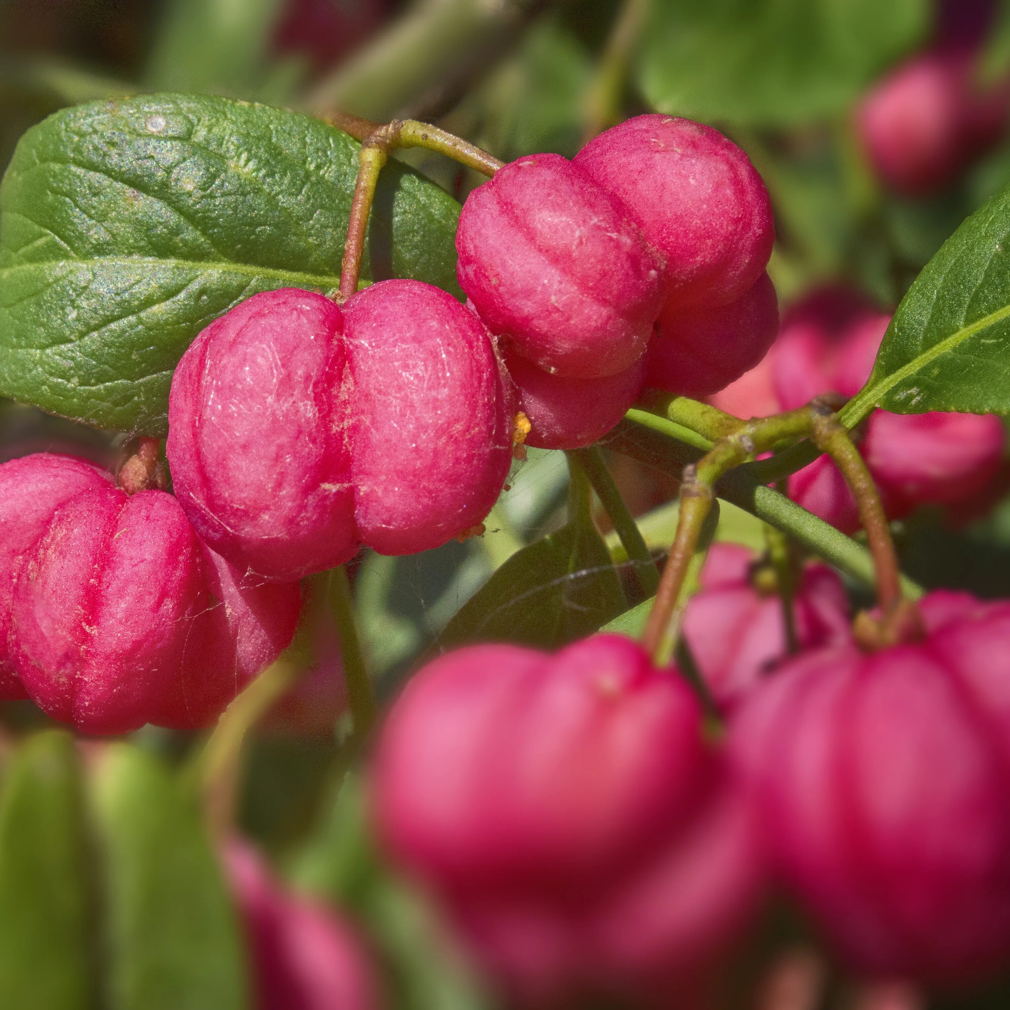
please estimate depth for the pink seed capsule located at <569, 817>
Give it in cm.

6.0 centimetres

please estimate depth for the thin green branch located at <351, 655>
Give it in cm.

8.1 centimetres

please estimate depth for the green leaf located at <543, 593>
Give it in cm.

8.5 centimetres

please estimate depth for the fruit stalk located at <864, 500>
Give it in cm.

7.6 centimetres

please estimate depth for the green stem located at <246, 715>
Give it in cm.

7.8 centimetres

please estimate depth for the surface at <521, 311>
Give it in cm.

8.3 centimetres

